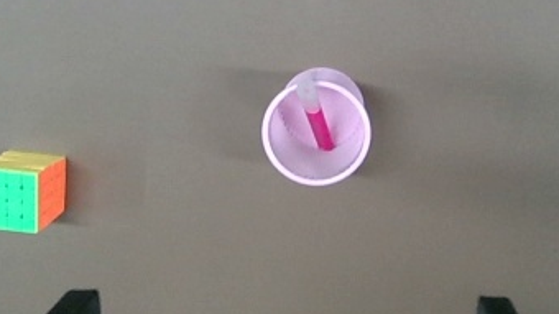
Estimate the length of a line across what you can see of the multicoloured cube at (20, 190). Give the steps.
Actual size ≈ 7.8 cm
Edges: (18, 230), (22, 151)
Size in the image = √((22 − 18)² + (230 − 151)²) = 79 px
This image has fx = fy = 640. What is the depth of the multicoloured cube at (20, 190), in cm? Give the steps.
Distance from the camera = focal length × actual size / size in the image = 640 × 7.8 / 79 = 63.2 cm
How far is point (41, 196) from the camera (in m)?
0.60
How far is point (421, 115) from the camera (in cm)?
61.8
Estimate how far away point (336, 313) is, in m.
0.66
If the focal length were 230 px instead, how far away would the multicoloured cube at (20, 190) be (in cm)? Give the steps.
Distance from the camera = focal length × actual size / size in the image = 230 × 7.8 / 79 = 22.7 cm
